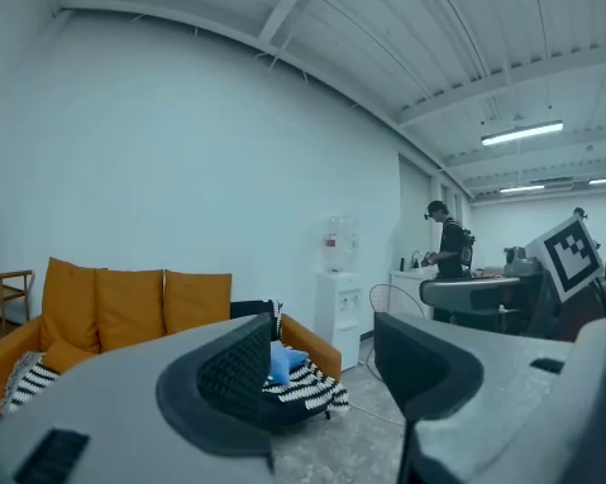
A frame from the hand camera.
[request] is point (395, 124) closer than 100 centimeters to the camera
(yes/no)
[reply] No.
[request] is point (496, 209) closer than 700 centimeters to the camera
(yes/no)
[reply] Yes.
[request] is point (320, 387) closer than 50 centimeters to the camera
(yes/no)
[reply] No.
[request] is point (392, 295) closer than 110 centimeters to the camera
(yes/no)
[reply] No.
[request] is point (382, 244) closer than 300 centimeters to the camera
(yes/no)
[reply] Yes.
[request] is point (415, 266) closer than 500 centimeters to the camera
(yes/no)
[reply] Yes.
